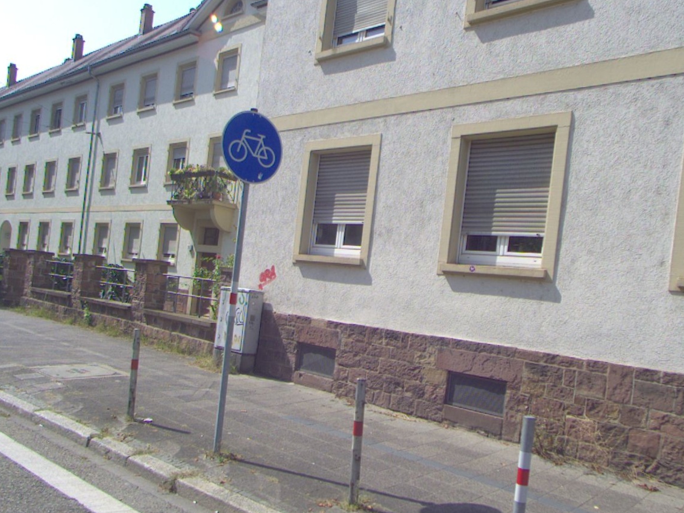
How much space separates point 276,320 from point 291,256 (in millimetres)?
996

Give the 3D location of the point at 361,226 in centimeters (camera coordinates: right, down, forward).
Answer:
(31, -42, 902)

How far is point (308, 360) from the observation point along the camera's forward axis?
29.3ft

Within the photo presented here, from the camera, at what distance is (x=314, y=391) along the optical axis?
840cm

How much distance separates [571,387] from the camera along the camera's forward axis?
608cm

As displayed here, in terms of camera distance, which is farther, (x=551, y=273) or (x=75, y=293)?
(x=75, y=293)

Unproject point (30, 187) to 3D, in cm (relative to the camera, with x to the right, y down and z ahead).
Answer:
(-1690, -353, 3323)

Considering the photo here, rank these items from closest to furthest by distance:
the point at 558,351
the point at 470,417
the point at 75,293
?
the point at 558,351 → the point at 470,417 → the point at 75,293

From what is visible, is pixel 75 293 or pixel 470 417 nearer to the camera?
pixel 470 417

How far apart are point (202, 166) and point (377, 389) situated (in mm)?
13881

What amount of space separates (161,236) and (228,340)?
49.1ft

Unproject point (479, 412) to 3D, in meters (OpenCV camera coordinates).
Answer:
(1.61, 1.75, 6.78)

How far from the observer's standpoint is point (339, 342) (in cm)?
834

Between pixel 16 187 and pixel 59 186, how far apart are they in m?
5.75

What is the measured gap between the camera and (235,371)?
9124mm

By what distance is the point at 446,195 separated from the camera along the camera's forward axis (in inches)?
296

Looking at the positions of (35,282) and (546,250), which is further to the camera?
(35,282)

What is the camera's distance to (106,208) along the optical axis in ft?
87.5

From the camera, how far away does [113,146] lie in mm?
26832

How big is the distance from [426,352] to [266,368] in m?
3.03

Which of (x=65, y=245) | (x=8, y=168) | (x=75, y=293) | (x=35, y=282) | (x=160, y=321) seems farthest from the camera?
(x=8, y=168)

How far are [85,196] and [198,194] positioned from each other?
1047 cm

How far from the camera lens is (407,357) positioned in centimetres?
756
